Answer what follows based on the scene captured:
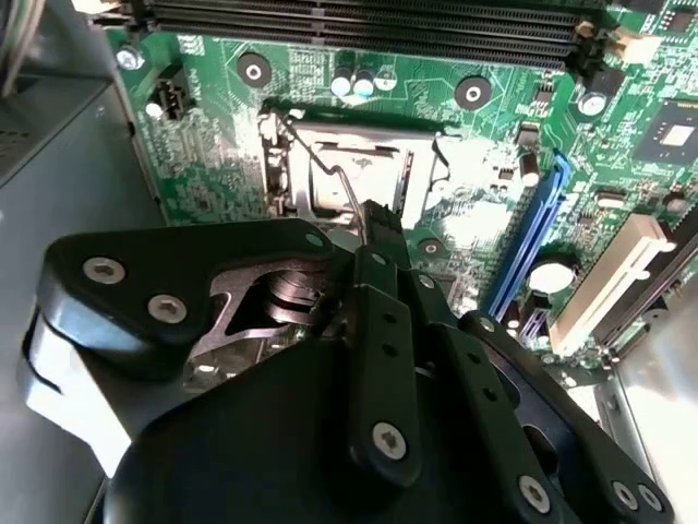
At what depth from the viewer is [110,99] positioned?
166 mm

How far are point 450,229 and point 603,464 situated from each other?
120mm

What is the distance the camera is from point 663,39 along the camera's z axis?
12.8 centimetres

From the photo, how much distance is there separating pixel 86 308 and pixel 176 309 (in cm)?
1.3

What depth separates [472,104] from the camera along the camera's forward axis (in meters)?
0.148

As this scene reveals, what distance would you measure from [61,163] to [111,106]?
3.7cm

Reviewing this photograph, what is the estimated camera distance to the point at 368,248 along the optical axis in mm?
125

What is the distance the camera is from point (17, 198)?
126mm

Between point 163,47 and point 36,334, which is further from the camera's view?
point 163,47

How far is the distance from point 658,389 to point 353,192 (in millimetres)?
195

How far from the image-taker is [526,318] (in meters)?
0.219

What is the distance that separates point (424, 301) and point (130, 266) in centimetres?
7.2

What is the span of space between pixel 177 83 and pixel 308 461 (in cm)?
13.3

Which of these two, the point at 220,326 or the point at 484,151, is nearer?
the point at 220,326

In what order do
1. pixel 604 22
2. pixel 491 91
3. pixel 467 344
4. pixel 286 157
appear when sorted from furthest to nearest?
pixel 286 157
pixel 491 91
pixel 604 22
pixel 467 344

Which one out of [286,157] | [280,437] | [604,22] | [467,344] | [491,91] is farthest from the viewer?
[286,157]

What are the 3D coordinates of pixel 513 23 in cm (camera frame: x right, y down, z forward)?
(4.8, -6.9, 12.4)

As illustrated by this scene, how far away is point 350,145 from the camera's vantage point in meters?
0.160

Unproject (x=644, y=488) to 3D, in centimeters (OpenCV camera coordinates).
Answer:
(5.9, 4.5, 8.4)

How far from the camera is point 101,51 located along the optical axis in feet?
0.516

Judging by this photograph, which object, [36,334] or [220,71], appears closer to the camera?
[36,334]

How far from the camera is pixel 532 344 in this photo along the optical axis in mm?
249

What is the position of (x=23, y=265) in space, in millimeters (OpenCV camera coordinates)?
(-100, 2, 132)
